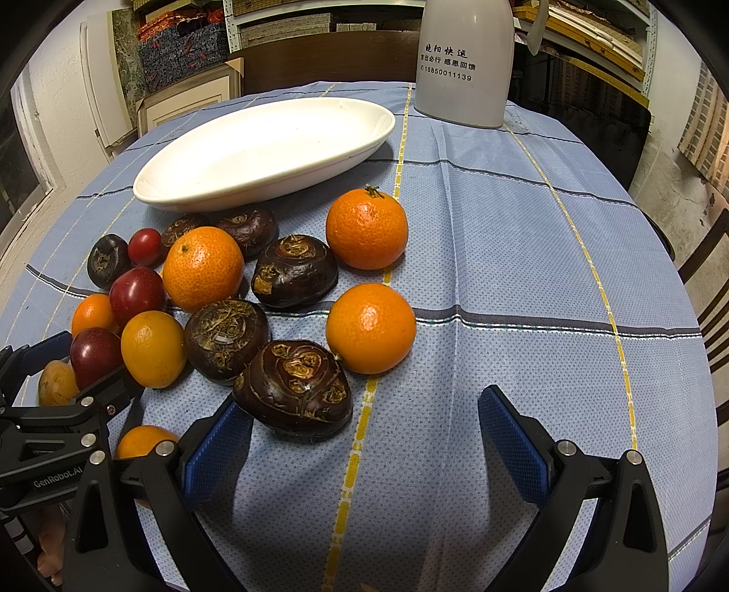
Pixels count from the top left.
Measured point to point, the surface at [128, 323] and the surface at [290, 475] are ten centimetres apart.
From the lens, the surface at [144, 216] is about twenty centimetres away.
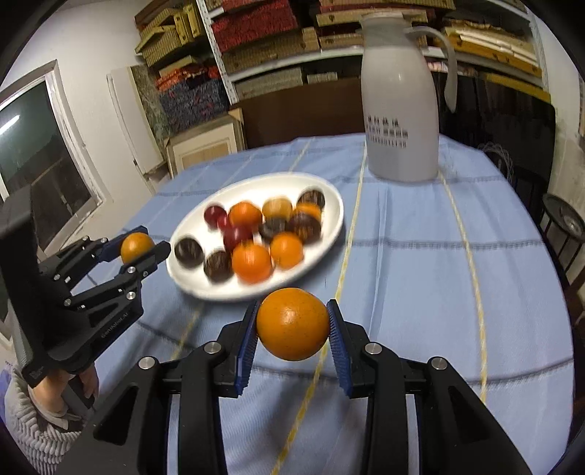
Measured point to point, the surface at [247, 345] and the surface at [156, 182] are one hundred sixty-five centimetres apart.
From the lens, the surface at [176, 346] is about twenty-two centimetres away.
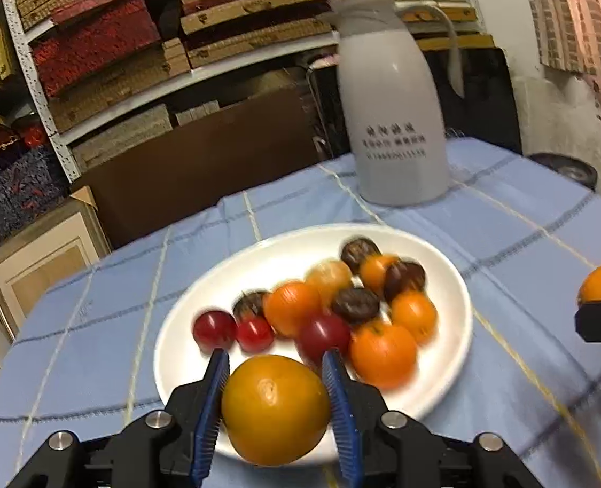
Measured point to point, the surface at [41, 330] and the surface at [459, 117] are one hundred sixty-five centimetres apart.
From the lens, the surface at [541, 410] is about fifteen centimetres away.
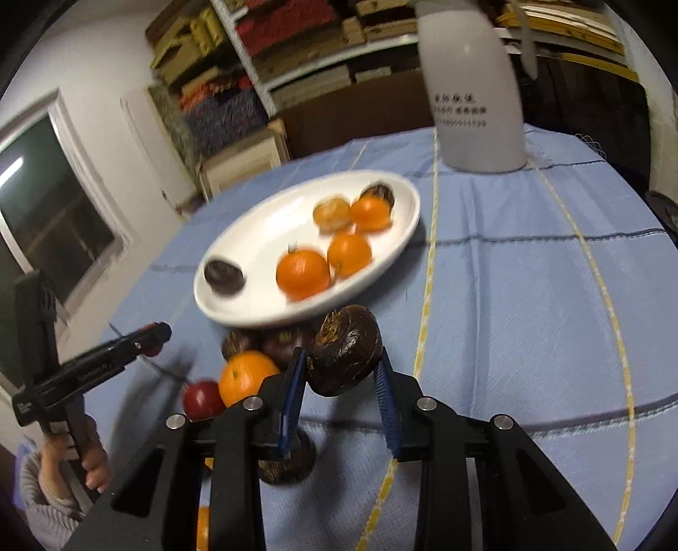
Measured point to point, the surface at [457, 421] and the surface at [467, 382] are eight centimetres apart.
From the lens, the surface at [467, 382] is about thirteen centimetres away.
